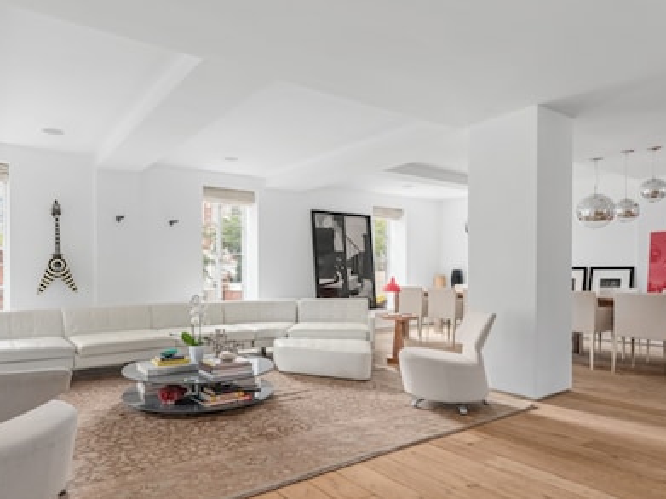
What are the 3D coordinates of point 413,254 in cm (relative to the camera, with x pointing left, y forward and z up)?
(-165, 1016, -13)

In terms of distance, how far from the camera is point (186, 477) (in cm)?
247

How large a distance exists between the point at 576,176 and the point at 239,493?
7.20 m

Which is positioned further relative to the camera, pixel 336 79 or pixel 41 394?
pixel 336 79

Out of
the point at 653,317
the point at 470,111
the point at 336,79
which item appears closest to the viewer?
the point at 336,79

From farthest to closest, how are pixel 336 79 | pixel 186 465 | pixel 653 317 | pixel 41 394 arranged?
pixel 653 317
pixel 336 79
pixel 186 465
pixel 41 394

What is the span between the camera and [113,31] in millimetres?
2796

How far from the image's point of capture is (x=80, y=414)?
3540mm

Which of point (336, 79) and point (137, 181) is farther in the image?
point (137, 181)

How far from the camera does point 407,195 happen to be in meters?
9.91

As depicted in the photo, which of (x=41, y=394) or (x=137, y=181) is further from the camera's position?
(x=137, y=181)

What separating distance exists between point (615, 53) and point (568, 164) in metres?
1.34

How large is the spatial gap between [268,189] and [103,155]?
9.37 feet

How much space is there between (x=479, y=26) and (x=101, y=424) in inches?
142

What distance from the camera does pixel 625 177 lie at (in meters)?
7.37

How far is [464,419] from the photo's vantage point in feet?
11.6

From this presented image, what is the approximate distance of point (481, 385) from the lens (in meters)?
3.76

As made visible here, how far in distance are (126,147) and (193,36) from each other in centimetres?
267

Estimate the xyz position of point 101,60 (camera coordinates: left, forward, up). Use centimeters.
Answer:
(170, 349, 137)

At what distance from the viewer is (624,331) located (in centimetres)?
541

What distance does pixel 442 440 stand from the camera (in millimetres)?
3153

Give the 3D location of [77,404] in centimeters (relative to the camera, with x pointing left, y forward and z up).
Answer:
(215, 383, -131)

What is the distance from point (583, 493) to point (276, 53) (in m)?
3.07
